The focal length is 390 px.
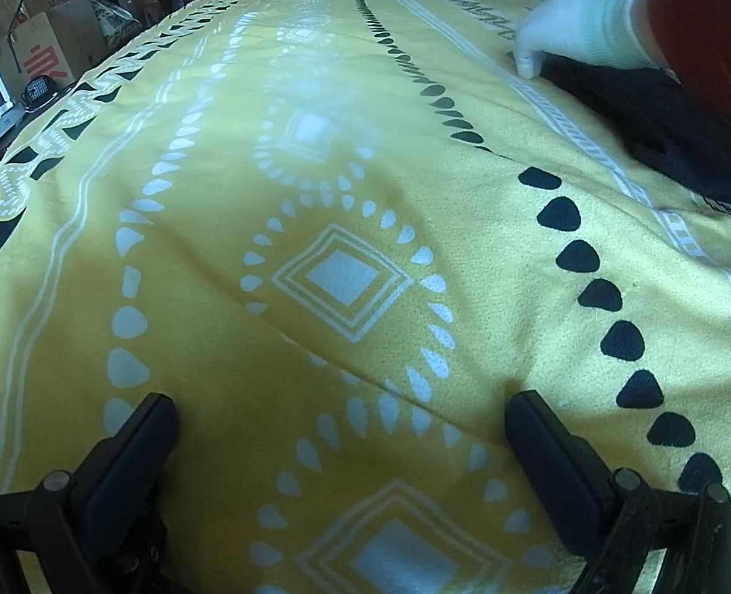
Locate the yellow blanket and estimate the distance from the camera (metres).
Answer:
(343, 177), 0.170 metres

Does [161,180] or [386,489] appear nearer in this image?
[386,489]

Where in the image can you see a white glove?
(581, 30)

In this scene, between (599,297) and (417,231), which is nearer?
(599,297)

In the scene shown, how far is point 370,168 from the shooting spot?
174 mm

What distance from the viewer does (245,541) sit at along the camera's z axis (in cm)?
7.9

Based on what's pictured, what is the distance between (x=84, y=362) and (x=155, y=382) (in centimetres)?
3.3

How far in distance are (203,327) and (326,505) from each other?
2.70 inches

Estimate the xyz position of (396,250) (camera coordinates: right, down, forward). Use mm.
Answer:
(11, -17, 140)

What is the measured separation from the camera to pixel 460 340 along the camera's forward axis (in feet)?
0.384

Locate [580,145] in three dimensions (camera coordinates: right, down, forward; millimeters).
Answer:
(141, -97, 208)

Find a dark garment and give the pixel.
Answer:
(686, 145)

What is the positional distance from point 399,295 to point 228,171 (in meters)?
0.114

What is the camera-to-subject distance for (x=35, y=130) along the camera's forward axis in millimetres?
254

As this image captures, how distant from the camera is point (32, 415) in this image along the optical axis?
9.2 centimetres

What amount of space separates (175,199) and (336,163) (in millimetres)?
80

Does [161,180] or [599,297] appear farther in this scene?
[161,180]

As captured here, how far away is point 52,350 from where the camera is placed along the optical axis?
10.9 cm

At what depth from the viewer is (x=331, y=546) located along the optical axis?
79 mm

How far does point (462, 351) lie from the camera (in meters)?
0.115
